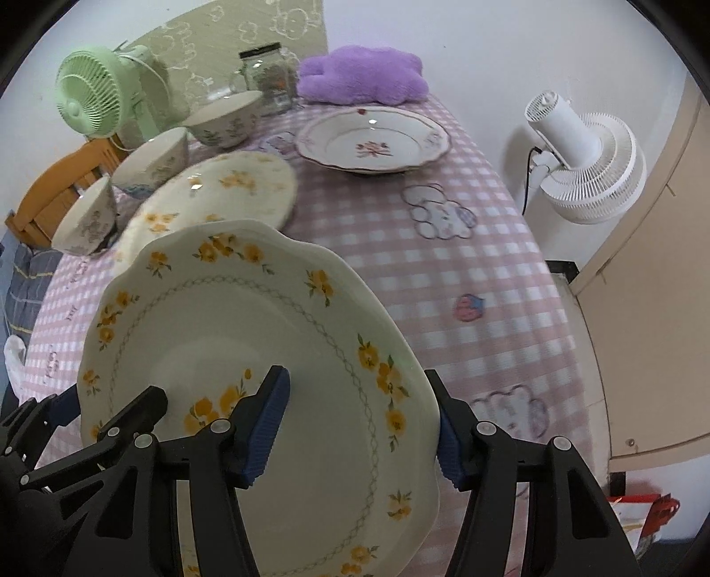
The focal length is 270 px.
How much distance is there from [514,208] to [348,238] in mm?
178

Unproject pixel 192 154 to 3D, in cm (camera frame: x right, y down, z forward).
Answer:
(-26.3, -24.6, 34.3)

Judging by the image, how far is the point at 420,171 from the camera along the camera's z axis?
267 millimetres

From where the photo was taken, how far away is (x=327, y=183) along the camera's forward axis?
26.2cm

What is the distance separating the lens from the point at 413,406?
89 mm

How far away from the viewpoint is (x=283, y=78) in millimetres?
329

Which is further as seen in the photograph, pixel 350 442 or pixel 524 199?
pixel 524 199

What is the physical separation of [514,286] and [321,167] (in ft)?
0.760

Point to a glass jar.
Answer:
[268,76]

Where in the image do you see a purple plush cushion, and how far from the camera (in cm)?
[362, 76], 33.0 cm

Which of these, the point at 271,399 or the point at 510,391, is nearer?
the point at 271,399

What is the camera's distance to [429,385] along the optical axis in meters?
0.090

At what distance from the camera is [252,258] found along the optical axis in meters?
0.118

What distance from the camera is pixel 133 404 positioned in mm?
97

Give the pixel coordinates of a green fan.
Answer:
[95,100]

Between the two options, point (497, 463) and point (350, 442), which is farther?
point (350, 442)

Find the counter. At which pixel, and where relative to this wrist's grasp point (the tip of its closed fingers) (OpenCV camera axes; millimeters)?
(443,266), offset (70, -66, 75)

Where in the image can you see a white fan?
[585, 164]

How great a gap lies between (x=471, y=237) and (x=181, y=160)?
1.125 ft

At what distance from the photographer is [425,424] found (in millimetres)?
84

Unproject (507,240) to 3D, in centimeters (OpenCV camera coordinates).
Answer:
(14.1, -5.8, 21.5)

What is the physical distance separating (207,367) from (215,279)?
4.7cm

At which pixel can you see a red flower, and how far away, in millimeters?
(374, 150), 284 millimeters
